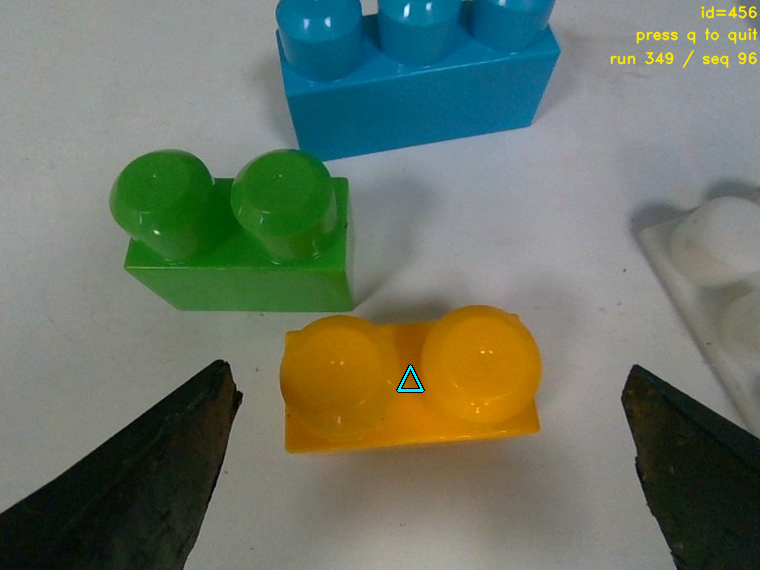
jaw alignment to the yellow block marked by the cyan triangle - left 3 millimeters, down 10 millimeters
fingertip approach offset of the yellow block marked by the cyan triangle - 11 millimeters
